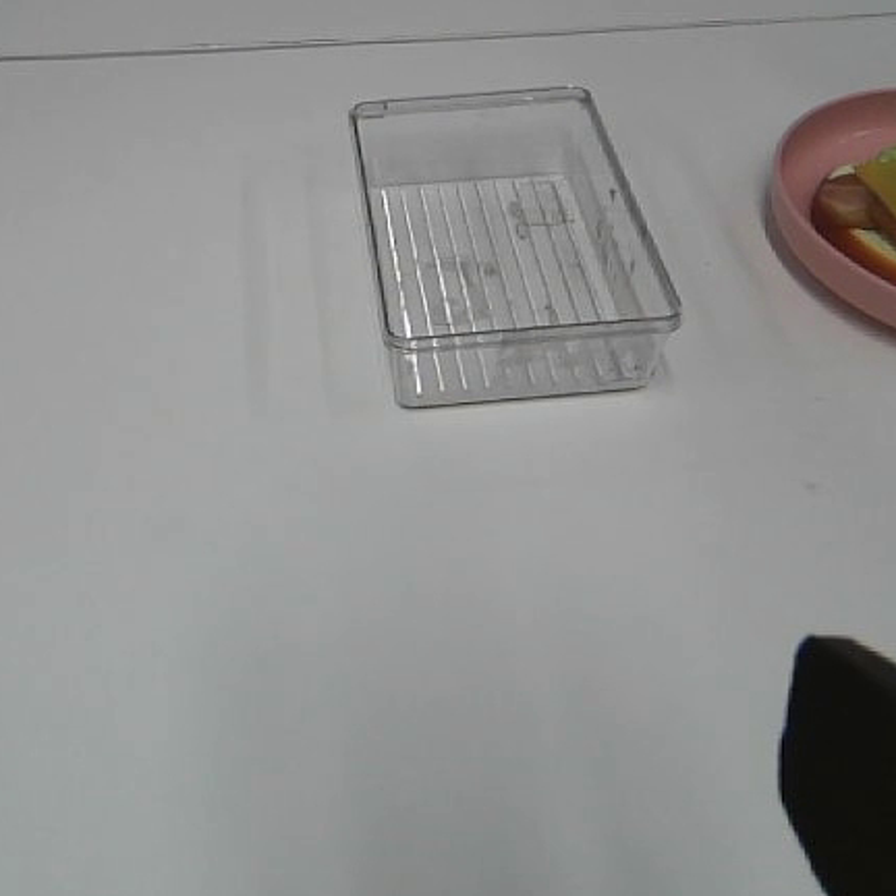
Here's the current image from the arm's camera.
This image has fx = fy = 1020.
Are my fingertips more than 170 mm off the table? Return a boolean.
True

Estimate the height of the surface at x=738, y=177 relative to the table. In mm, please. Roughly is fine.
0 mm

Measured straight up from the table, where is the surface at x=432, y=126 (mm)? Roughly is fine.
33 mm

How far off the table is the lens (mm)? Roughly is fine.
354 mm

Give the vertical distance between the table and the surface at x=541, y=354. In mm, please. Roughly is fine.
27 mm

